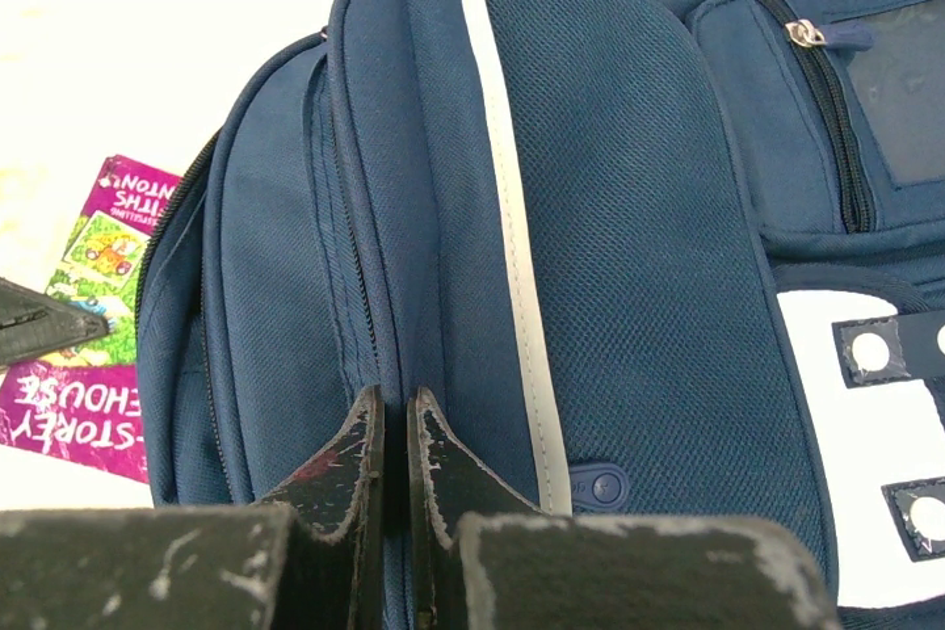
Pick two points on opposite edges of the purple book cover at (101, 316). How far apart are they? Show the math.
Real span ≈ 23.6 cm
Edges: (63, 459), (142, 165)
Span in the image = √((142 - 63)² + (459 - 165)²) = 304 px
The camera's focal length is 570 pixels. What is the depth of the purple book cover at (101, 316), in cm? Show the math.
Depth = focal length × real span / span in the image = 570 × 23.6 / 304 = 44.2 cm
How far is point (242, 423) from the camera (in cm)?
17.2
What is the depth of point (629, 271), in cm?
21.6
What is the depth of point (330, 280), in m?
0.179
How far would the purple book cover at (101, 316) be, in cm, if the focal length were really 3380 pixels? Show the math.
Depth = focal length × real span / span in the image = 3380 × 23.6 / 304 = 262.4 cm
